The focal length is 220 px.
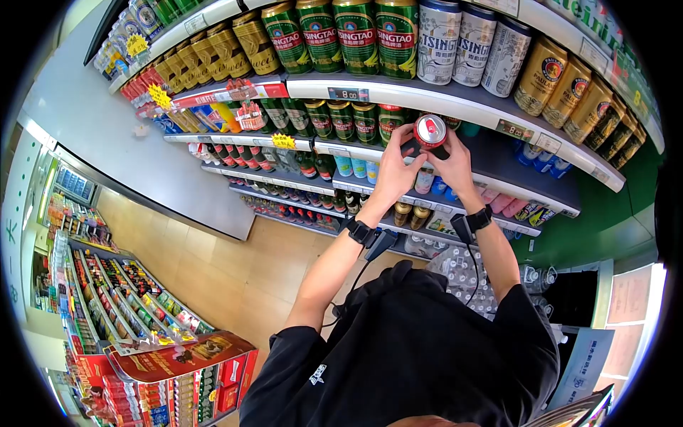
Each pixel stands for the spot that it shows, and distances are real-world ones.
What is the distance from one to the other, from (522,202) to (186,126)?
1.285m

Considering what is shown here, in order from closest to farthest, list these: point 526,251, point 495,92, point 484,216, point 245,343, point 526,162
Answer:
point 495,92 < point 484,216 < point 526,162 < point 526,251 < point 245,343

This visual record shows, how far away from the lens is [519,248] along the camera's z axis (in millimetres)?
916

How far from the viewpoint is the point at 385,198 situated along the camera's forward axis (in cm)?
39.4

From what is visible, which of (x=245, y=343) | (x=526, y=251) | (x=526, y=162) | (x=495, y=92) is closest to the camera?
(x=495, y=92)

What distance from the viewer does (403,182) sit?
1.270ft

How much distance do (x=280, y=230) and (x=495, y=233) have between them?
1.658m

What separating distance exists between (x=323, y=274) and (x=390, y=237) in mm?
145

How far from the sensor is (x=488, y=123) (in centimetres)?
30.3

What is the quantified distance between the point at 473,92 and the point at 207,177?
1.444 meters

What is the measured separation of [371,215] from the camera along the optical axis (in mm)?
401

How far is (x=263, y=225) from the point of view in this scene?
1.900 meters

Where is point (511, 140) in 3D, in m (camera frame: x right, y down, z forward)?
(0.520, -0.217, 0.480)

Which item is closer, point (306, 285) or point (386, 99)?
point (386, 99)

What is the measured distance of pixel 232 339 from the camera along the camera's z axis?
1.410 metres

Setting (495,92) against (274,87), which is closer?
(495,92)

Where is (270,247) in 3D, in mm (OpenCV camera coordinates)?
(-575, 295, 1816)

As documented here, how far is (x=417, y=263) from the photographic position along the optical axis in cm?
159.0

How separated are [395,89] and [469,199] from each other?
0.266 metres

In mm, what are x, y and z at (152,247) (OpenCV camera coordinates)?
(-2297, 434, 1981)

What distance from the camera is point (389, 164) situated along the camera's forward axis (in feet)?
1.289

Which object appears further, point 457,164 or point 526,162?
point 526,162

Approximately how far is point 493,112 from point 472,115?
4.1 cm
